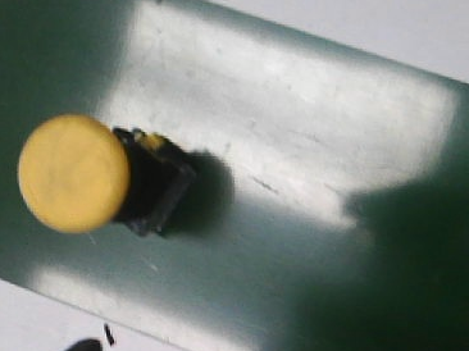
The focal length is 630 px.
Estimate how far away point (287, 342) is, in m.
0.273
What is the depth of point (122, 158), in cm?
20.7
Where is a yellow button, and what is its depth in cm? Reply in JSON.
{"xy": [72, 167], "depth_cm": 20.6}
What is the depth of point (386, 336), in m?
0.266
